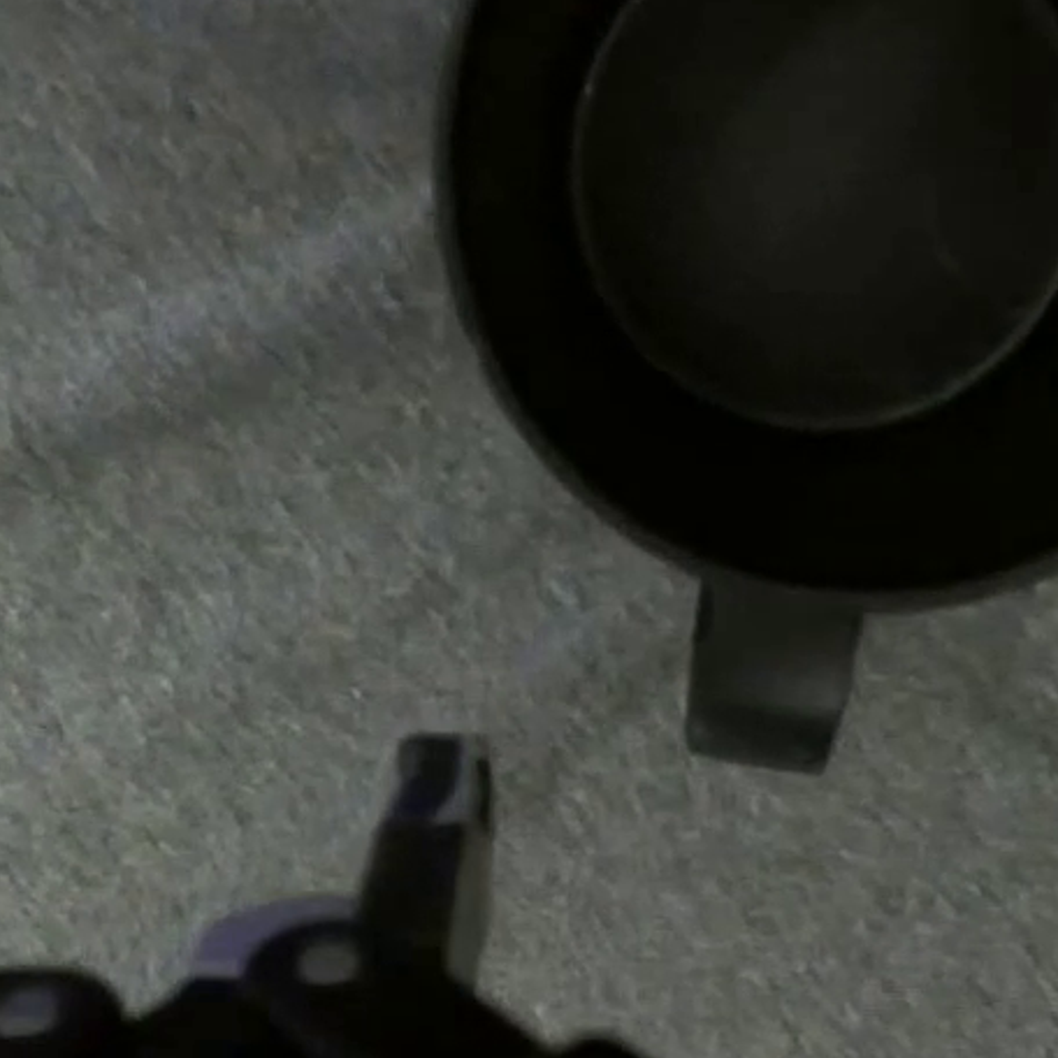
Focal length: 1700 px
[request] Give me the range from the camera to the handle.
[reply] 7.0 inches
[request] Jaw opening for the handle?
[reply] 0.7 inches
